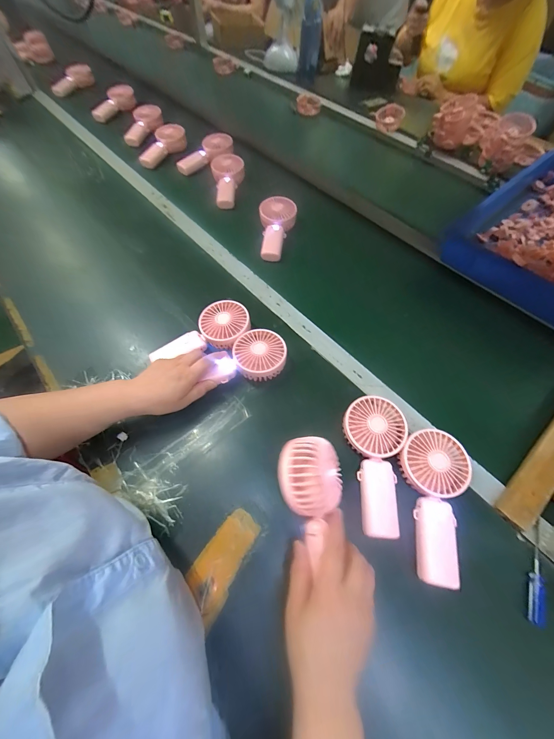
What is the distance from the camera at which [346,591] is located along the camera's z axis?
258 mm

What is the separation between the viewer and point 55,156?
2.749 ft

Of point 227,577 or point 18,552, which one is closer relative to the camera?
point 18,552

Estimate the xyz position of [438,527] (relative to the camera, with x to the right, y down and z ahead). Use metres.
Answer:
(0.204, 0.200, 0.346)

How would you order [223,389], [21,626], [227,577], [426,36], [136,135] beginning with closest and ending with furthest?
[21,626] < [227,577] < [223,389] < [136,135] < [426,36]

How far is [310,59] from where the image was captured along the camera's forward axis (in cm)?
104.6

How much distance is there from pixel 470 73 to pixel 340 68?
0.483 metres

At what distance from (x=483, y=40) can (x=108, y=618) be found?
1.768 metres

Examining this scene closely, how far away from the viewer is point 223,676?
1.085 feet

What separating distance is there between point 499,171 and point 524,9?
25.16 inches

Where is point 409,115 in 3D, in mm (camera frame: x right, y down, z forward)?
(544, -1040, 1120)

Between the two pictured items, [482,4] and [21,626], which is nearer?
[21,626]

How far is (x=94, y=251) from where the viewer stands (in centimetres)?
110.0

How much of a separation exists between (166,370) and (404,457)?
35.7 cm

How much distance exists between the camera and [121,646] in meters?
0.187

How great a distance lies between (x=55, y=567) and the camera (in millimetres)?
193

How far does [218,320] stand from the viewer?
47.1 centimetres

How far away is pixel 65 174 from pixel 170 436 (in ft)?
2.976

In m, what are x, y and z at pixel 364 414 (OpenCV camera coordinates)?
(0.128, 0.067, 0.401)

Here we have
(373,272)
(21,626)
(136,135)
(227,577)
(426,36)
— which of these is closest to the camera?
(21,626)

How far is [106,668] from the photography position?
174 millimetres

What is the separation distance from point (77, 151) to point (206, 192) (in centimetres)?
39.7

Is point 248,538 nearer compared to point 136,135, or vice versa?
point 248,538
